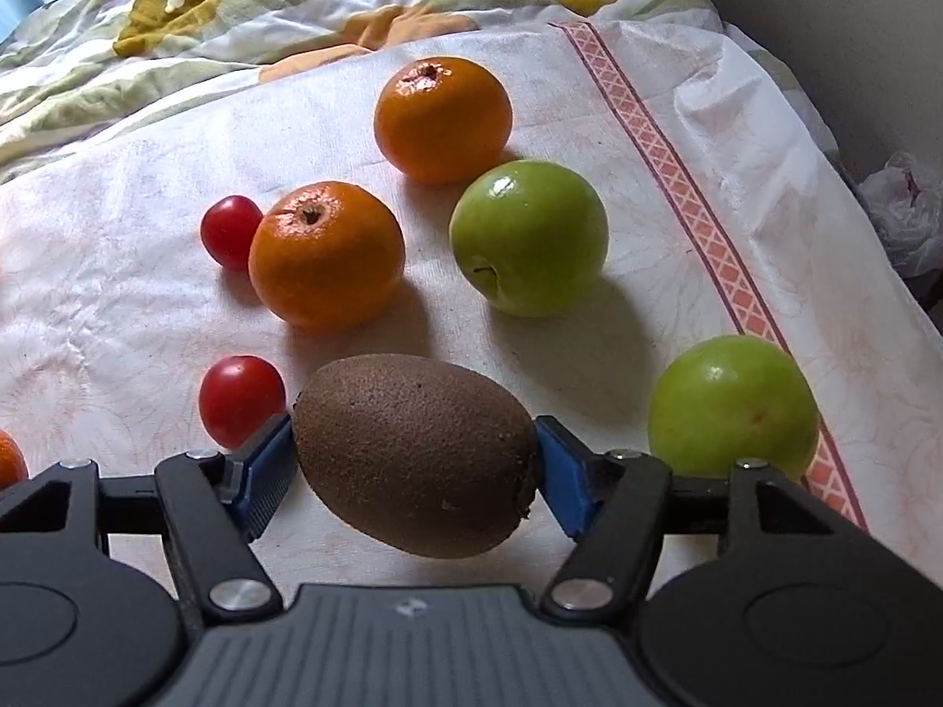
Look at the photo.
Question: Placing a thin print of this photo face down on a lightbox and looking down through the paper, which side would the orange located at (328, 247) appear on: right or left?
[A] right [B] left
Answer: A

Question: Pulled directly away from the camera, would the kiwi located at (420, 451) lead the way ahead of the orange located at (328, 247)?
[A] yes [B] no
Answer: B

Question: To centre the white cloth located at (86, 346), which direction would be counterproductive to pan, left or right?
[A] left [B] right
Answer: B

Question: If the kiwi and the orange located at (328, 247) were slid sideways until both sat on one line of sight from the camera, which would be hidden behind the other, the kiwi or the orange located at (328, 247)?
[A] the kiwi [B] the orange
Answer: B

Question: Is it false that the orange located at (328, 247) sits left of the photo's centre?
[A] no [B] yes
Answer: A

